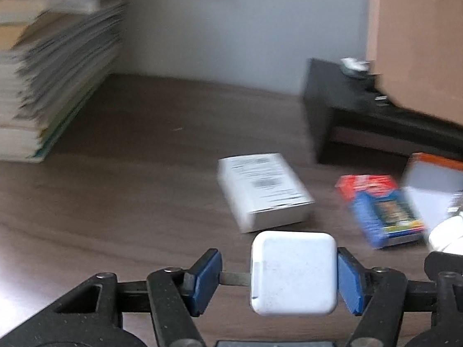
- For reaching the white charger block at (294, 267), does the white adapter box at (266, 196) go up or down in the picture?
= down
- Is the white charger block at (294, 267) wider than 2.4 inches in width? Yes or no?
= No.
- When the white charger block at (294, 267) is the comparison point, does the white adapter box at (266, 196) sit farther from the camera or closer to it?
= farther
